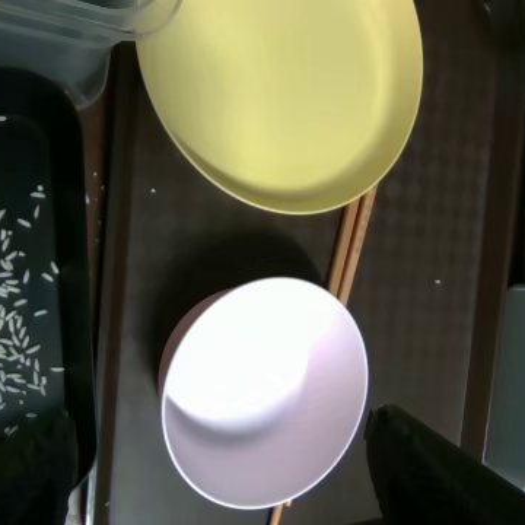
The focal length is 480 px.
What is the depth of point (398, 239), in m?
0.33
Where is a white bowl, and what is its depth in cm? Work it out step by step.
Position in the image: (264, 376)
Opposite edges: (230, 291), (298, 494)
Span in pixels = √((298 − 230)² + (494 − 291)²) = 214 px
Actual span ≈ 11.5 cm
Distance = focal length × actual span / span in pixels = 480 × 11.5 / 214 = 25.8 cm
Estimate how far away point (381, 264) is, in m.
0.32
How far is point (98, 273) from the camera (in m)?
0.25
